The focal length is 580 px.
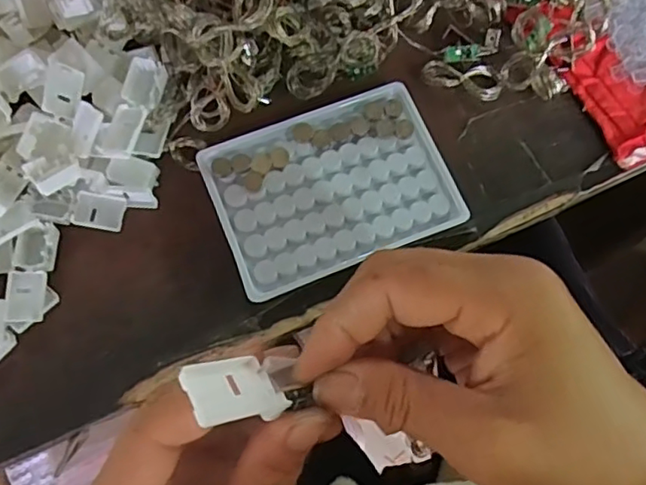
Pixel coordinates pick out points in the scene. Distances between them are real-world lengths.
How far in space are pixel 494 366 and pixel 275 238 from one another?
0.549 ft

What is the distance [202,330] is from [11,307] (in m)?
0.100

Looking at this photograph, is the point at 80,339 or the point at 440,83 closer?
the point at 80,339

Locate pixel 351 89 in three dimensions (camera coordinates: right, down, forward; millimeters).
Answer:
(18, -95, 358)

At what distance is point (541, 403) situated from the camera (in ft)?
0.561

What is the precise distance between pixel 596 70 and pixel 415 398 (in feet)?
0.883

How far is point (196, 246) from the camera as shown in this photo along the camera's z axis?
1.075 feet

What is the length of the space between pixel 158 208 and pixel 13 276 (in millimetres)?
84

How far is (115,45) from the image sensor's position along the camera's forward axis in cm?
34.0

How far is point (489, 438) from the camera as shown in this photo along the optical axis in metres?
0.172

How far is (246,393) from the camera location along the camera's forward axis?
0.181m

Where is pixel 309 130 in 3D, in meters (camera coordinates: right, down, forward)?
(-0.008, -0.065, 0.334)

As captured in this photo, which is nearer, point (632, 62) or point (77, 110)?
point (77, 110)

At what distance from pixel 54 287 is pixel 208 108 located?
5.25 inches

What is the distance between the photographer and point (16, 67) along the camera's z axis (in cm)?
31.8

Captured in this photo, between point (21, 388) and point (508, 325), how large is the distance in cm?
25.5

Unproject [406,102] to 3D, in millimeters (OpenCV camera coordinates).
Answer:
(50, -83, 345)

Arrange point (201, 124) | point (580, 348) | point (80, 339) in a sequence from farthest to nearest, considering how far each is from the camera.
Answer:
point (201, 124) > point (80, 339) > point (580, 348)

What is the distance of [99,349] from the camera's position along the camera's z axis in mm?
305

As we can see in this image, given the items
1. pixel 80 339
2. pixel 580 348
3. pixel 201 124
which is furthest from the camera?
pixel 201 124

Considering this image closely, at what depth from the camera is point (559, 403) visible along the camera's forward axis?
0.171m

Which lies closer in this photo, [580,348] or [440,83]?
[580,348]

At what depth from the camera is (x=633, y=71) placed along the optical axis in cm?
35.6
